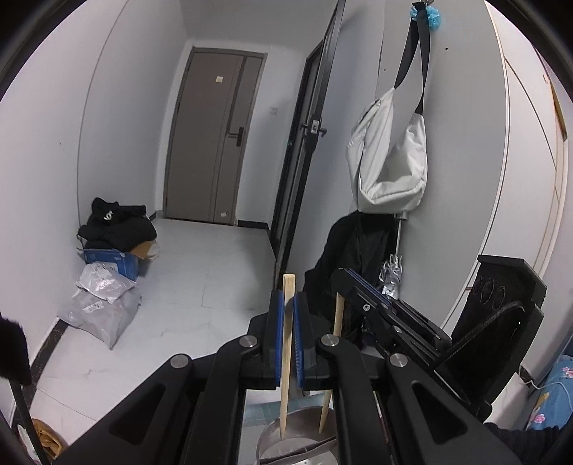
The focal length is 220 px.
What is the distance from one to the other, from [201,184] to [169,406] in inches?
96.36

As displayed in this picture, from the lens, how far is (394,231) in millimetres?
488

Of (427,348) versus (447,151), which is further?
(447,151)

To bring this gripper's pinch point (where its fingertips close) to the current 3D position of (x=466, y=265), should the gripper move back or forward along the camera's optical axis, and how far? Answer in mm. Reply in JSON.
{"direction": "forward", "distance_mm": 184}

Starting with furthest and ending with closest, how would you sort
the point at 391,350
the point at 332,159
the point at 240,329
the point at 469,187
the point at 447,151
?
1. the point at 240,329
2. the point at 332,159
3. the point at 447,151
4. the point at 469,187
5. the point at 391,350

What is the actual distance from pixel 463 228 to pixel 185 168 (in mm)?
2409

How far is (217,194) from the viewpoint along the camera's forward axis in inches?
90.44

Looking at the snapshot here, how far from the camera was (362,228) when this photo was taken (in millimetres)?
494

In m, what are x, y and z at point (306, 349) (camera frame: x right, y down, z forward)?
(0.007, 0.039, 0.075)

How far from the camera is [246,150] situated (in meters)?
2.167

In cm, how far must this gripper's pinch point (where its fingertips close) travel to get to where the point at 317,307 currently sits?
44.5

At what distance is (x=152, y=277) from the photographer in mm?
1233

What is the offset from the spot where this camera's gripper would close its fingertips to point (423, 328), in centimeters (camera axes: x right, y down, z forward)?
(11.7, 3.7, 2.0)

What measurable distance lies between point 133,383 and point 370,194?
1004 mm

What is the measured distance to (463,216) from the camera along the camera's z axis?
1.070 feet

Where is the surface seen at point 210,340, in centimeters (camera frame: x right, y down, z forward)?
(-35.6, 45.2, 92.0)

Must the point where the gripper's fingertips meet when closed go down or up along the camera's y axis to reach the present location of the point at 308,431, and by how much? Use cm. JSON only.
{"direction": "down", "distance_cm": 17.8}

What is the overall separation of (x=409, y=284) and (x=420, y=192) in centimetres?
21.7

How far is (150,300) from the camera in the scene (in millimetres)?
1042

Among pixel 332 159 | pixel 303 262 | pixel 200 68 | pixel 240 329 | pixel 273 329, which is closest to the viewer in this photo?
pixel 273 329

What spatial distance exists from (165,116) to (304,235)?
1956 millimetres

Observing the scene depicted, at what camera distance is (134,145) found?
4.303 ft

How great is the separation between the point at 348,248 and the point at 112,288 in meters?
1.063

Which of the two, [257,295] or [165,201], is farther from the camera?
[165,201]

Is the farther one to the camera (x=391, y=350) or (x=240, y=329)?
(x=240, y=329)

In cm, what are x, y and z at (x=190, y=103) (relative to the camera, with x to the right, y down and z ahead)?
(-100.2, -147.8, 181.6)

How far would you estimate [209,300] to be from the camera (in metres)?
1.193
